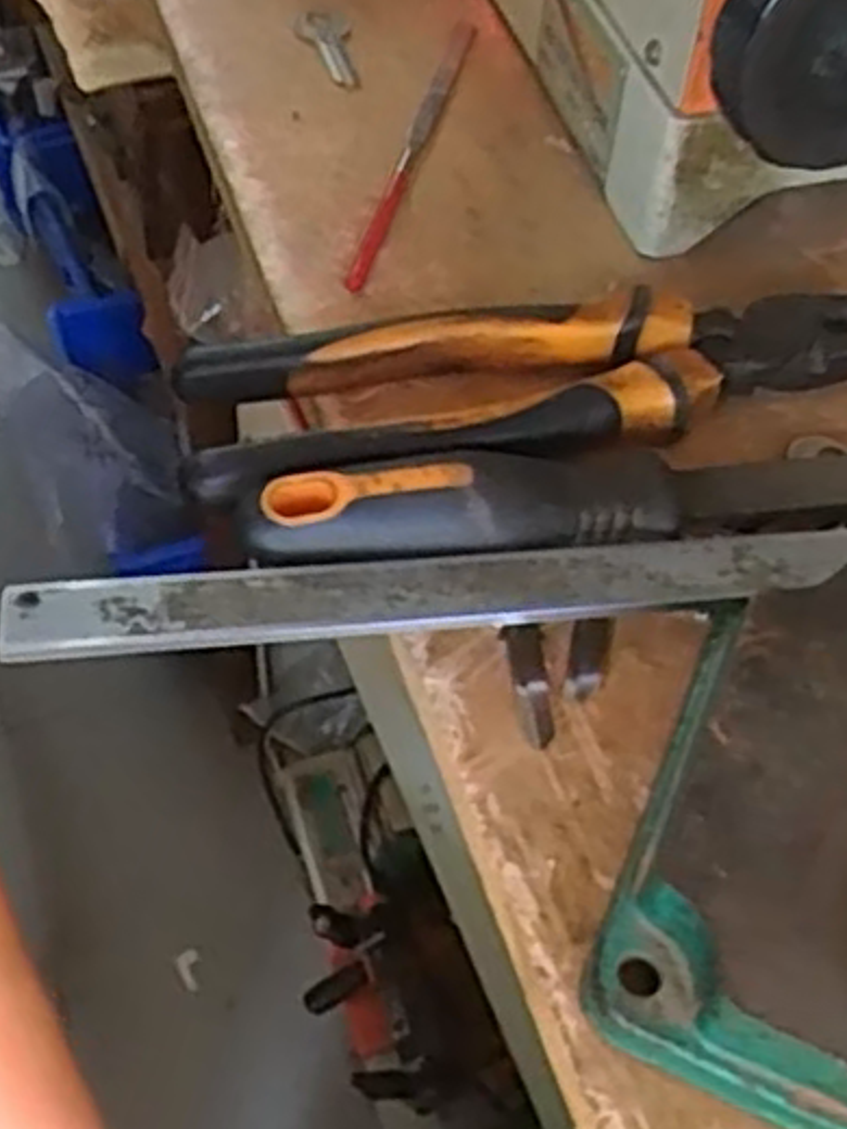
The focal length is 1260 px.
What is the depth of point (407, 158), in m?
0.431
